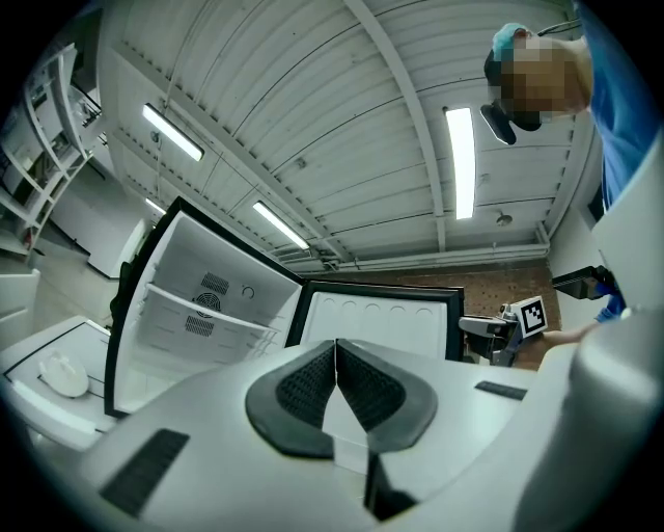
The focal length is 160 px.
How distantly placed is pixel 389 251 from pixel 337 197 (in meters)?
1.613

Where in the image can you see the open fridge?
(197, 302)

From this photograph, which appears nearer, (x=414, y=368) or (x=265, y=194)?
(x=414, y=368)

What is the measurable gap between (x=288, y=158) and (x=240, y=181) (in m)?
1.074

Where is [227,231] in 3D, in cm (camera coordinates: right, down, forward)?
(-24.3, -7.6, 31.5)

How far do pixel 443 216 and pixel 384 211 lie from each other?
839 millimetres

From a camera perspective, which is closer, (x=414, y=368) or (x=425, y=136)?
(x=414, y=368)

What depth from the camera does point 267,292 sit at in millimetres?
542

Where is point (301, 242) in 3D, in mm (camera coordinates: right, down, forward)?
(-586, -393, 2773)

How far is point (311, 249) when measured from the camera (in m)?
3.504

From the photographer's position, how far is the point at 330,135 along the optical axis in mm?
1405

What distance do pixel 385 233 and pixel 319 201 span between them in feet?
4.155

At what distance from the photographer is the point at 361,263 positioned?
300.6cm

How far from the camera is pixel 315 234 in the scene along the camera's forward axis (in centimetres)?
289.1

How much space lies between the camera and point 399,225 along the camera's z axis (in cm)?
241.0

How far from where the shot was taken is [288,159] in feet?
5.759

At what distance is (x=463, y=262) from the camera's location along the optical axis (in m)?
2.246

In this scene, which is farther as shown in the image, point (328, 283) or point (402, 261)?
point (402, 261)
